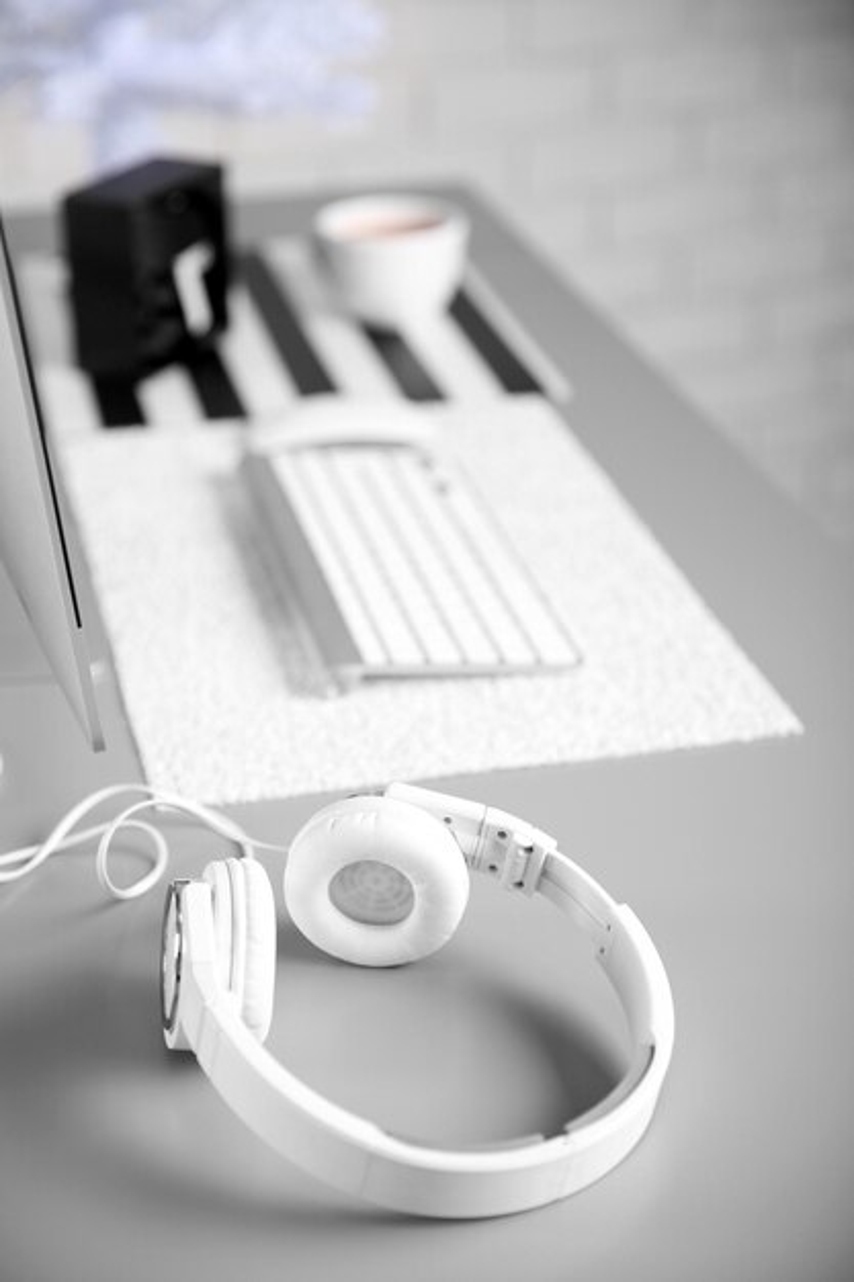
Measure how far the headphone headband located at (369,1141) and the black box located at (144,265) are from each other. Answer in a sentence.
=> Measured point to point, the headphone headband located at (369,1141) and the black box located at (144,265) are 0.83 m apart.
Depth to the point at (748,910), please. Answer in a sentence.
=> The picture puts the point at (748,910) at a depth of 1.15 m.
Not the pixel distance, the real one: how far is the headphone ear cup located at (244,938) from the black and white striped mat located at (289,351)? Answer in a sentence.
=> The black and white striped mat located at (289,351) lies at a distance from the headphone ear cup located at (244,938) of about 0.75 m.
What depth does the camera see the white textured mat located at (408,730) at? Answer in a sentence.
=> The white textured mat located at (408,730) sits 1.27 m from the camera.
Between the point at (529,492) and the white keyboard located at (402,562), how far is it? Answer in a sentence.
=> distance from the white keyboard located at (402,562) to the point at (529,492) is roughly 0.16 m
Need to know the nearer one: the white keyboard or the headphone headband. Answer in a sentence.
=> Between the headphone headband and the white keyboard, the nearer to the camera turns out to be the headphone headband.
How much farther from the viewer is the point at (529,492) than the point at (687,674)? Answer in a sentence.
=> Subtracting the depth of the point at (687,674) from that of the point at (529,492) gives 0.20 m.
